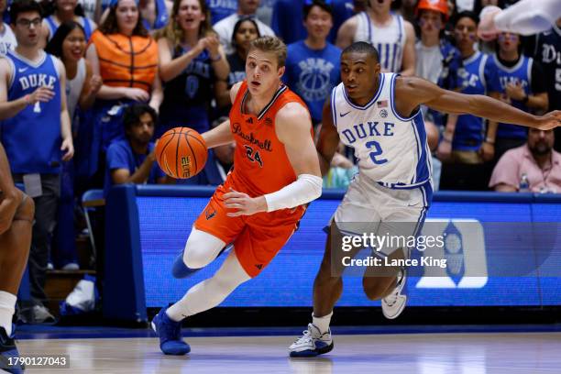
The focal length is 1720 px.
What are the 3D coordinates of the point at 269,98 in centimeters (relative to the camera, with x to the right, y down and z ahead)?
(-7, -56, 1086)

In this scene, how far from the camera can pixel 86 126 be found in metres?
16.5

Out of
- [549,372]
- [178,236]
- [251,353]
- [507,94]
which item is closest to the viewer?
[549,372]

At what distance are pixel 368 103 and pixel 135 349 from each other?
7.46ft

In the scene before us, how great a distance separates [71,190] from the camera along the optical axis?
15.9 metres

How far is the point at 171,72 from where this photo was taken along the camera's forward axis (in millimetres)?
16460

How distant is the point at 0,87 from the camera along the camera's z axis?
14618 millimetres

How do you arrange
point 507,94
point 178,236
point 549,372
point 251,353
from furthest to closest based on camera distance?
1. point 507,94
2. point 178,236
3. point 251,353
4. point 549,372

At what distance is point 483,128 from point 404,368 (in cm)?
902

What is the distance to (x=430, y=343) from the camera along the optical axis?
42.2 ft

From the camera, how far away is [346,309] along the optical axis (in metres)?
15.1

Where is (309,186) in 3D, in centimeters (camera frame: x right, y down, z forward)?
(17, 0, 1032)

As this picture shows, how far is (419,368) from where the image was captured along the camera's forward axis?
32.3 feet

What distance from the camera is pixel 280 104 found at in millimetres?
10769

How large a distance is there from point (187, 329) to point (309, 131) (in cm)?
418

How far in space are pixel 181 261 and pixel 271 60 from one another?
4.77ft

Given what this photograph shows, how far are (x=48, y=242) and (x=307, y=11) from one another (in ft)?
13.6

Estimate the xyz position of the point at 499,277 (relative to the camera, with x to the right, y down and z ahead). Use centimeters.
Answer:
(196, 81, 1546)

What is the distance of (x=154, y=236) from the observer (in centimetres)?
1430

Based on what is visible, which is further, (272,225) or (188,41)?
(188,41)

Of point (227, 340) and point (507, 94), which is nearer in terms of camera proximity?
point (227, 340)

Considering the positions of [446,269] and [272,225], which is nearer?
[272,225]

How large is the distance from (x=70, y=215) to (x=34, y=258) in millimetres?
1373
